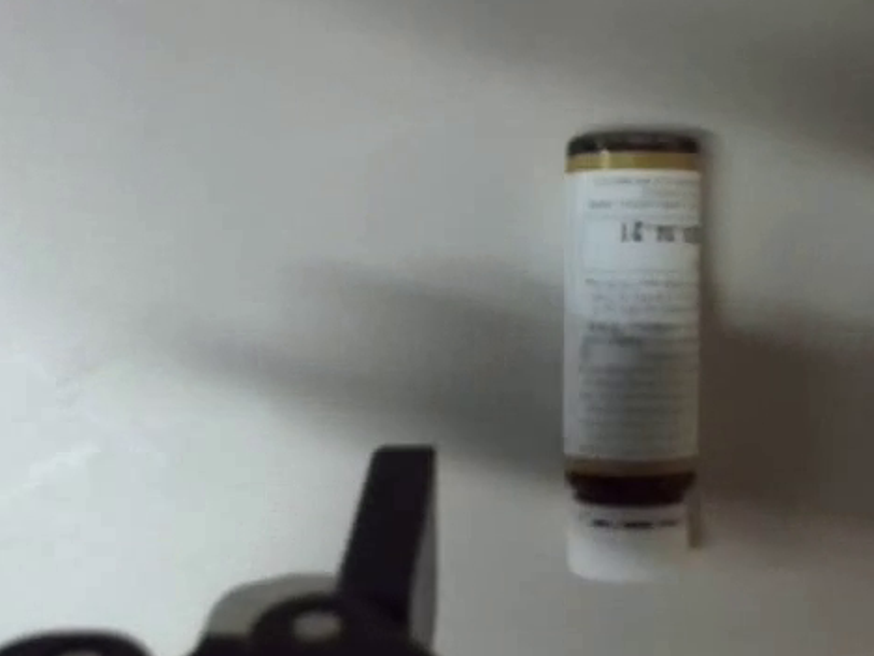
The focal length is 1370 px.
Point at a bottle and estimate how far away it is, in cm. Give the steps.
Location: (630, 410)
Edge pixels: (630, 580), (635, 130)
Apparent size = √((635 − 630)² + (580 − 130)²) = 450 px
Real size ≈ 8.3 cm
Distance from the camera = focal length × real size / apparent size = 1370 × 8.3 / 450 = 25.3 cm
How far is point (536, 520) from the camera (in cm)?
25.6
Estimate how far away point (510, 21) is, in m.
0.248
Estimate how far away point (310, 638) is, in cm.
11.4
